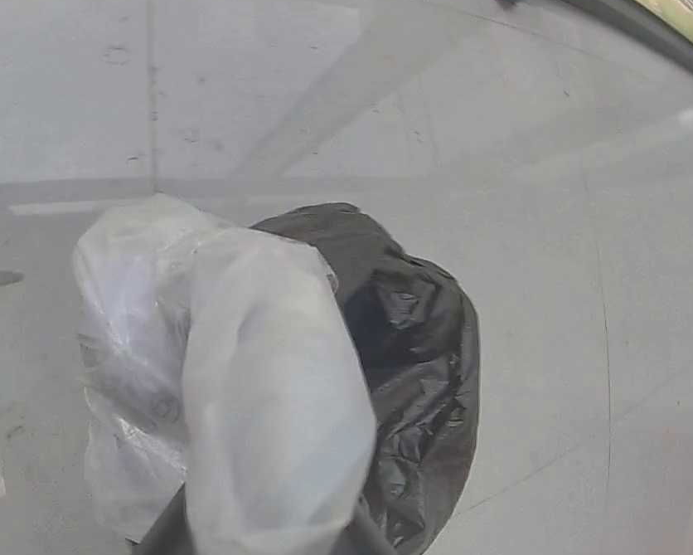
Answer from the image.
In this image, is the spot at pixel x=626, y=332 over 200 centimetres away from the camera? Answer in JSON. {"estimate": false}
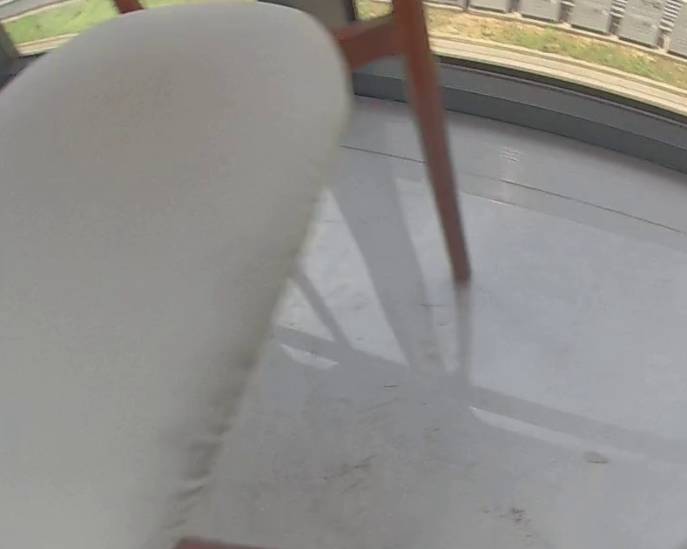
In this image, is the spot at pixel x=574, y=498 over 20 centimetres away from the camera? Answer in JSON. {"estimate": true}
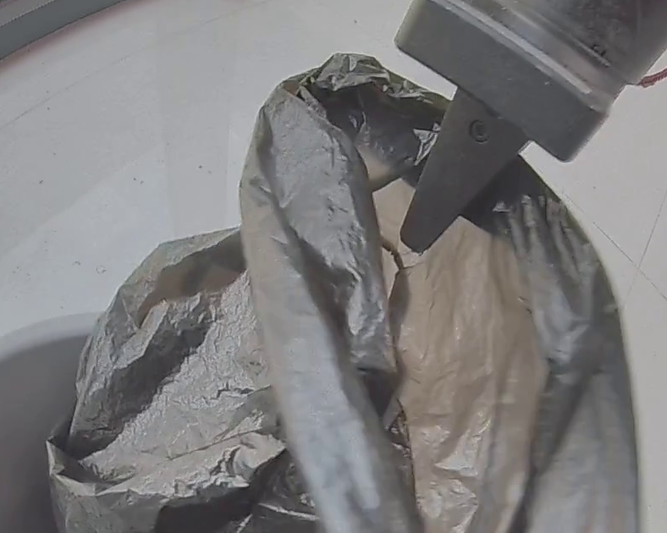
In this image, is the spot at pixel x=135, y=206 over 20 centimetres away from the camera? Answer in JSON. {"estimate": true}
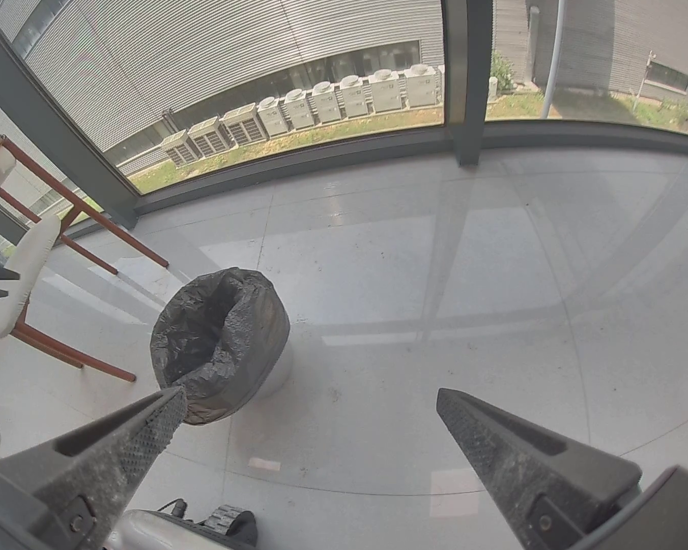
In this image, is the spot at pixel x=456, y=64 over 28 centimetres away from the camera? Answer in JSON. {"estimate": true}
